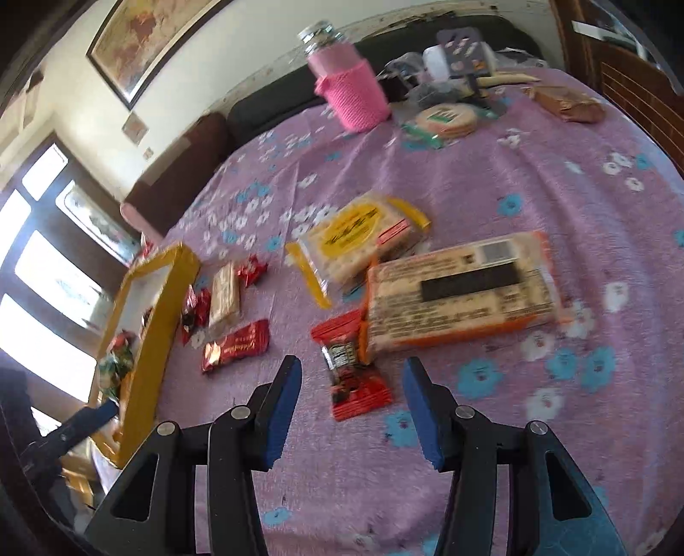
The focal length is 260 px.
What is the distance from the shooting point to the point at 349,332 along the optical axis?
16.0 centimetres

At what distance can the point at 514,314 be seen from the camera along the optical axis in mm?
114

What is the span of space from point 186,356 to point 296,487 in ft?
0.631

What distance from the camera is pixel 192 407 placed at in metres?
0.201

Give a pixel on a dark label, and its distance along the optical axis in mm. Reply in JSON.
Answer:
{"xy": [470, 282], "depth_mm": 134}

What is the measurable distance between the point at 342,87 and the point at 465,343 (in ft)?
1.126

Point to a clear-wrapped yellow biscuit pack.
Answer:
[355, 240]

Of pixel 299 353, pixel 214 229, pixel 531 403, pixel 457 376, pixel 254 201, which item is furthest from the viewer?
pixel 214 229

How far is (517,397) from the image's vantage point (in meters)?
0.107

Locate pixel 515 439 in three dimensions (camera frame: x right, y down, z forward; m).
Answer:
(0.054, 0.047, 0.062)

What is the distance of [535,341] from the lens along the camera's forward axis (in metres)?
0.116

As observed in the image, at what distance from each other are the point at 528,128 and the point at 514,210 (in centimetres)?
13.8

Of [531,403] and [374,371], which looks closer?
[531,403]

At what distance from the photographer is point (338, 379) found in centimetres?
14.8

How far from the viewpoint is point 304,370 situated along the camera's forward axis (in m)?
0.174

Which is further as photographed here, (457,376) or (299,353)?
(299,353)

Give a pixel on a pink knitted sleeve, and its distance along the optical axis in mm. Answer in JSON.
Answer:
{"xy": [351, 94], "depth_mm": 284}

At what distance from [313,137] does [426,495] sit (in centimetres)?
50.8

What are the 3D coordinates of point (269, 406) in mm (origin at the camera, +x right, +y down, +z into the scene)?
(-27, 38, 80)

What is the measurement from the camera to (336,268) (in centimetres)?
18.6
